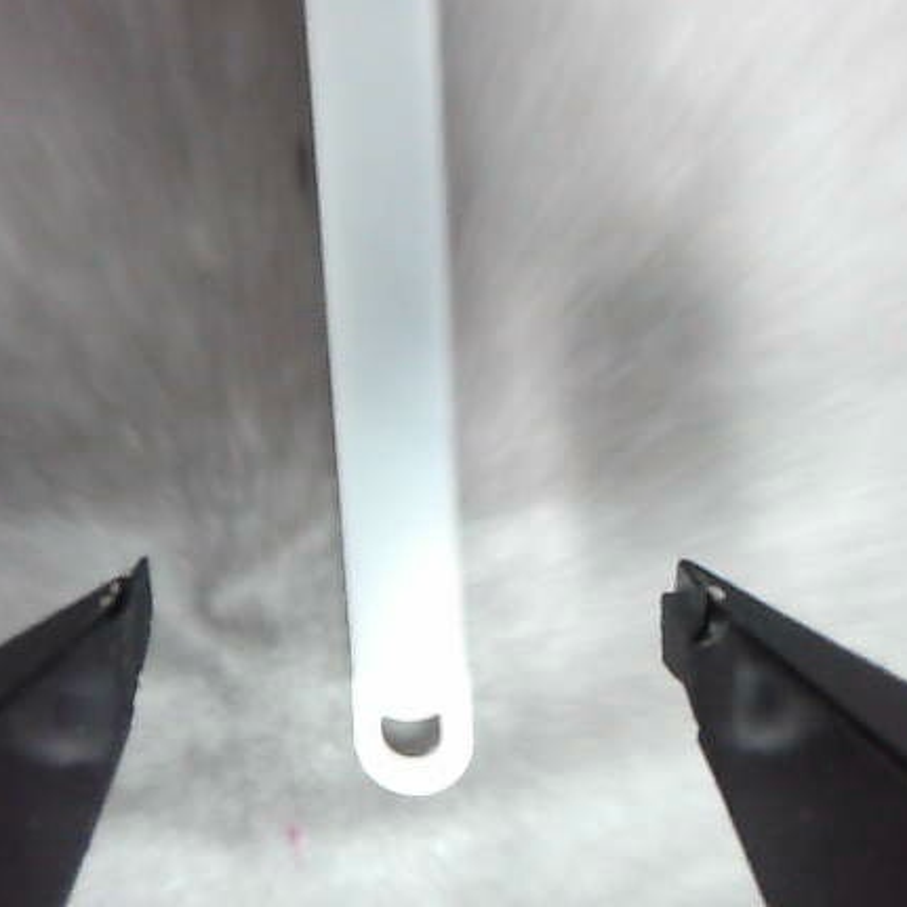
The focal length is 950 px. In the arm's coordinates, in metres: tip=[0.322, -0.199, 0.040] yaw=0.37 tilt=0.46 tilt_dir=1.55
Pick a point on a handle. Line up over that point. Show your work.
Handle: at (386, 318)
Spot straight below the gripper: (384, 576)
Error right in the picture: about 0.000 m
Error up in the picture: about 0.042 m
Picture right, in the arm's axes = (cos(yaw), sin(yaw)) = (cos(0.37), sin(0.37)) = (0.932, 0.362)
Picture up, in the arm's axes = (-sin(yaw), cos(yaw)) = (-0.362, 0.932)
Move = error right * picture right + error up * picture up = 0.000 * (0.932, 0.362) + 0.042 * (-0.362, 0.932) = (-0.015, 0.039) m
Target = tip + move = (0.322, -0.199) + (-0.015, 0.039) = (0.307, -0.160) m
Length of the move = sqrt((-0.015)^2 + 0.039^2) = 0.042 m
Lined up before the move (within 0.02 m)? 0.042 >= 0.02, so no
